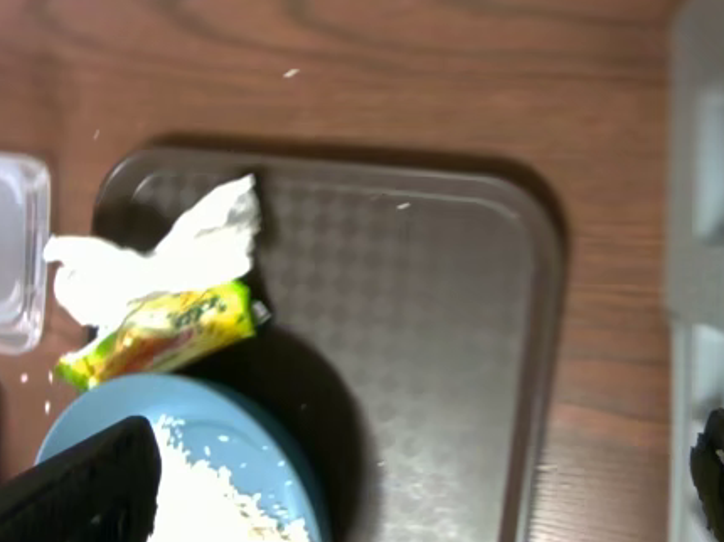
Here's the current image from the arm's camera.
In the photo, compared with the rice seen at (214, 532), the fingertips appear higher.
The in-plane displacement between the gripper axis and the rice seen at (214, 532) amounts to 13.2 centimeters left and 23.4 centimeters down.
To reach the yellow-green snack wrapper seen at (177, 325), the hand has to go left.
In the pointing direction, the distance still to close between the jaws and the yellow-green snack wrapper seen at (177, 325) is 22.1 centimeters.
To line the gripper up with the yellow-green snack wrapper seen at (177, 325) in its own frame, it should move 15.2 centimeters left and 10.7 centimeters down.
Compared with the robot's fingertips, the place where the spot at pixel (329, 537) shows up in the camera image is lower.
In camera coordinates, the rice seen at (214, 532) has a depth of 35.0 centimeters.
